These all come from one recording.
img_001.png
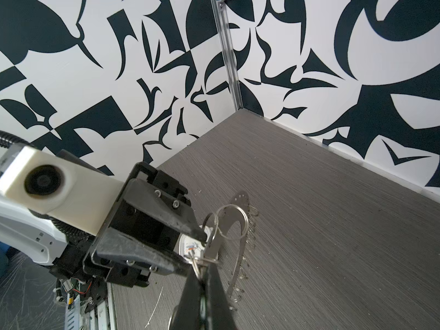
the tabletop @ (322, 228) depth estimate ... 44.0 cm.
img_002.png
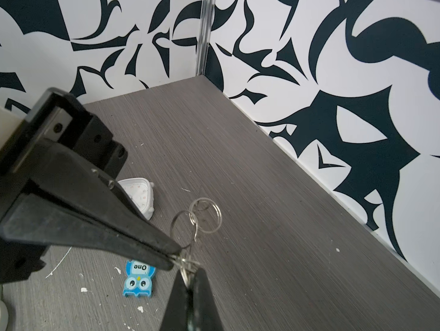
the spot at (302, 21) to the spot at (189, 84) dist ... 41.7 cm.
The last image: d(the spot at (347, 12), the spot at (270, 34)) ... 19.4 cm.
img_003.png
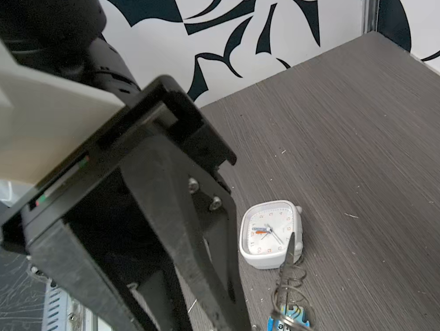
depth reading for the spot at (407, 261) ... 36.0 cm.
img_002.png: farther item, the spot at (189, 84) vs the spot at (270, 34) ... The spot at (189, 84).
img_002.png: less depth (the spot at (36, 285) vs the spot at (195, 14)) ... The spot at (36, 285).
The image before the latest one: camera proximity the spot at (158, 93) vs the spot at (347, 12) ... The spot at (347, 12).
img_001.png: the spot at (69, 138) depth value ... 58.6 cm.
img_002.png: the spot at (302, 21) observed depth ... 53.1 cm.
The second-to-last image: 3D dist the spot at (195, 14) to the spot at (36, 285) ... 86.2 cm.
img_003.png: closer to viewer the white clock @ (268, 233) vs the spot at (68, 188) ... The spot at (68, 188).
